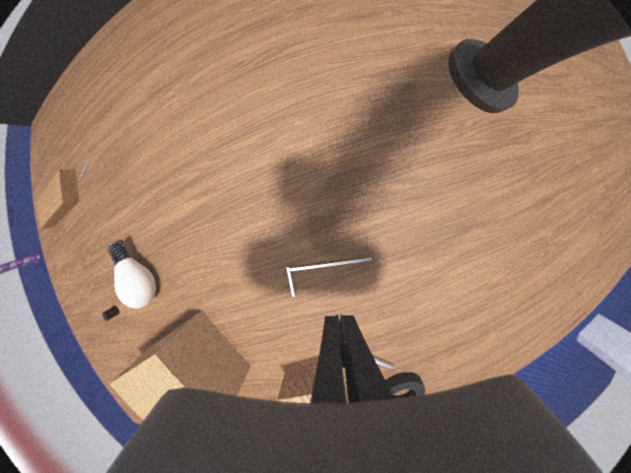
- depth of the cap @ column 110, row 313
a. 0.458m
b. 0.244m
- b.
- Ranking the plug @ column 385, row 364 and the box @ column 182, row 366 by distance from the camera, which comes out farther?
a. the box
b. the plug
- b.
- Checking: how far is the bulb @ column 130, row 277 from the plug @ column 385, row 364?
a. 0.302m
b. 0.149m
c. 0.212m
- a.
- Along the viewing direction, how far away is the bulb @ column 130, row 277?
a. 0.325m
b. 0.123m
c. 0.200m
- c.
